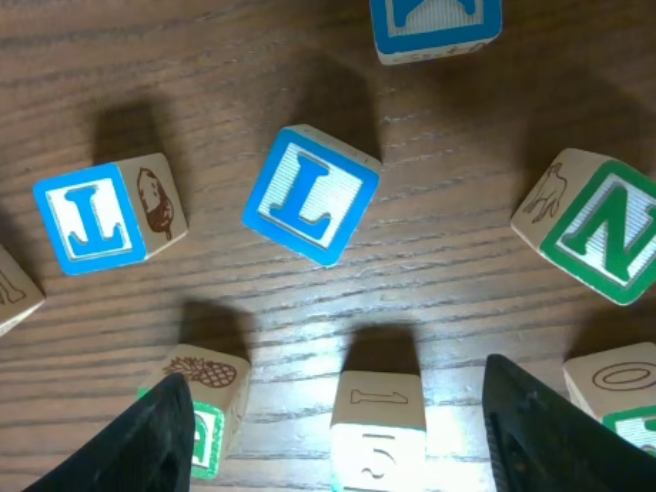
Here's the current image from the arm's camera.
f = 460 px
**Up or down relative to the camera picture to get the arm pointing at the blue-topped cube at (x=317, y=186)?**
up

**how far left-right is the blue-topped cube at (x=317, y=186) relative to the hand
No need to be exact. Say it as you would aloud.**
left by two millimetres

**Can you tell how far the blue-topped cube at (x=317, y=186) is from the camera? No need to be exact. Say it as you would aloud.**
one hundred twenty-five millimetres

